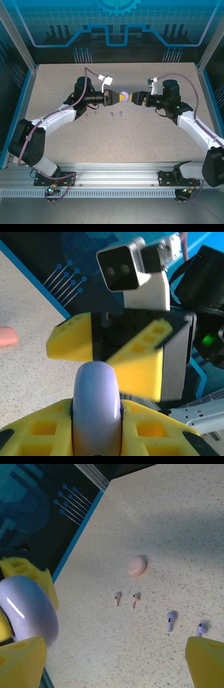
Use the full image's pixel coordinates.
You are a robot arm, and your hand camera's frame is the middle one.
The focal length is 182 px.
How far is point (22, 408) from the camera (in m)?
0.339
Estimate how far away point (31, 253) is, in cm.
64.7
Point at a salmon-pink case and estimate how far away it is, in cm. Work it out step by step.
Location: (1, 335)
Edge pixels: (2, 326), (2, 347)
Span in the image = 347 - 326 = 21 px
Real span ≈ 4.4 cm
Depth = focal length · real span / span in the image = 182 · 4.4 / 21 = 38.1 cm
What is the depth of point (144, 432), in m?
0.067
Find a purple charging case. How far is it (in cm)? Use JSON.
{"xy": [95, 385], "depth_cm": 7.2}
